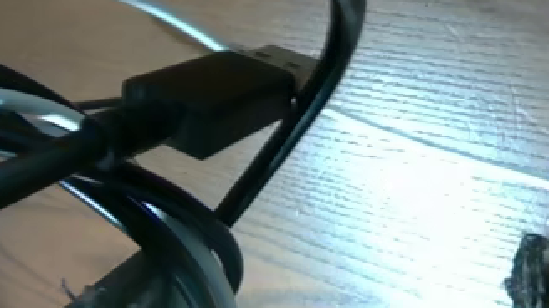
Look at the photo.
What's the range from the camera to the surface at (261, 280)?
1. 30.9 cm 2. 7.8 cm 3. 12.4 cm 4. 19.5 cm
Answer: 1. 30.9 cm
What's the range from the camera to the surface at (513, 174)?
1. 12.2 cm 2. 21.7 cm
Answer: 2. 21.7 cm
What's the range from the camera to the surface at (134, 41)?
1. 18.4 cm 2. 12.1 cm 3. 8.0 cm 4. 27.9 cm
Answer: 4. 27.9 cm
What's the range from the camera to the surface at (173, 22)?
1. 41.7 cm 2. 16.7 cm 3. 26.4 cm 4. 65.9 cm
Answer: 3. 26.4 cm
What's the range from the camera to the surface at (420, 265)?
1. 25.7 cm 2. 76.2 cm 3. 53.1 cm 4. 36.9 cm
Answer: 1. 25.7 cm
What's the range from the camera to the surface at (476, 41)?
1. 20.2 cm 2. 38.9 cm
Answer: 1. 20.2 cm
